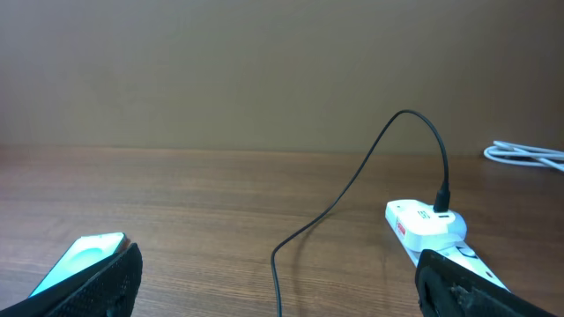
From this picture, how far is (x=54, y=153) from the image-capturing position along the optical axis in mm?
699

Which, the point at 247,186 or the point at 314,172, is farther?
the point at 314,172

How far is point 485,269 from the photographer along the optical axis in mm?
291

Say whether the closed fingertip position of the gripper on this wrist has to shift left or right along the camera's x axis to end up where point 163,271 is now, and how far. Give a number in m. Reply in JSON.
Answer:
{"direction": "left", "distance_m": 0.137}

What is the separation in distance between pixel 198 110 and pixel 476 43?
548 millimetres

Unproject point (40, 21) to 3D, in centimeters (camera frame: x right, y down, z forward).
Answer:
(-51.2, -29.2, 60.6)

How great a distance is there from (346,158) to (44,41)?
0.707m

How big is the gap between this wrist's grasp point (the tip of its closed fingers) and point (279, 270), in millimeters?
256

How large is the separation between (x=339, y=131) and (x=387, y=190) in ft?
0.579

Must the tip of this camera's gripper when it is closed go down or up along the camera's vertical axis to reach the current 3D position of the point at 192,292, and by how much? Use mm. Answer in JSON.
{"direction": "down", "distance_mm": 112}

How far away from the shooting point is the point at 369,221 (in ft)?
1.328

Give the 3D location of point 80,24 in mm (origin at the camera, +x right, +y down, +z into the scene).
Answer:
(-417, -280, 593)

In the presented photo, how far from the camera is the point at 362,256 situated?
34.4 cm

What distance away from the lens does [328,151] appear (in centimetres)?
62.7

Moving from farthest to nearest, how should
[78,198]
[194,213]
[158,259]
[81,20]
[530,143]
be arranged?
[81,20] → [530,143] → [78,198] → [194,213] → [158,259]

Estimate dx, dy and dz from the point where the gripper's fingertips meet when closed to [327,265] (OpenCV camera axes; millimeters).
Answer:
(57, 92, 241)

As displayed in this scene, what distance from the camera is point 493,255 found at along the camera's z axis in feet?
1.096

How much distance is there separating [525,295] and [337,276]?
7.37 inches

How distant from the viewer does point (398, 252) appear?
349 millimetres

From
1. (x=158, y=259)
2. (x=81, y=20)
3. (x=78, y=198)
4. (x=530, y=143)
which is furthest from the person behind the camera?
(x=81, y=20)

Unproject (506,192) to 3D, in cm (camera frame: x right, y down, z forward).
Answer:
(36.2, 5.5, 45.2)

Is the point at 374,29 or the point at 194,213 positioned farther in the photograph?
the point at 374,29

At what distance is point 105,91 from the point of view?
0.655 metres

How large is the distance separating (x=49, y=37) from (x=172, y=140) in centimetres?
33.7

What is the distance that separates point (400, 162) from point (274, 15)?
1.218 feet

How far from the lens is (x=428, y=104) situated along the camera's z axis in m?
0.548

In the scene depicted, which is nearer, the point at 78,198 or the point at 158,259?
the point at 158,259
